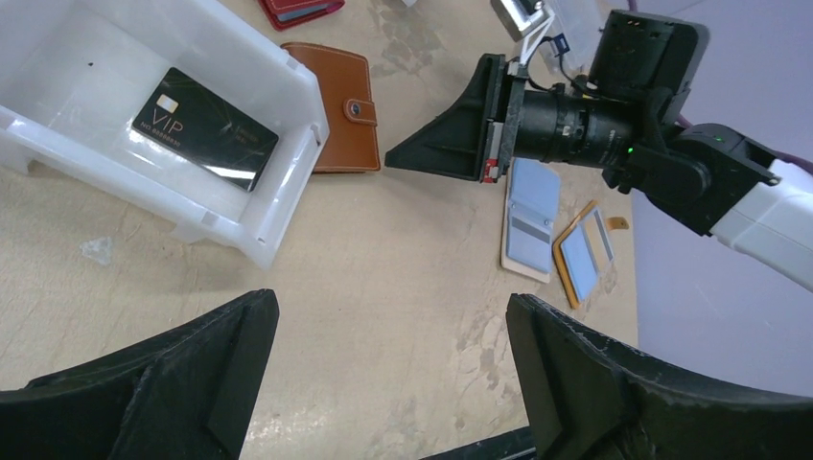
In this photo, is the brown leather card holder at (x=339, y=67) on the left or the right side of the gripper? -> Left
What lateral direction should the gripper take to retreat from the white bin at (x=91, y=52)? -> Right
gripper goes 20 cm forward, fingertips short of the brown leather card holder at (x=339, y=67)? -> Yes
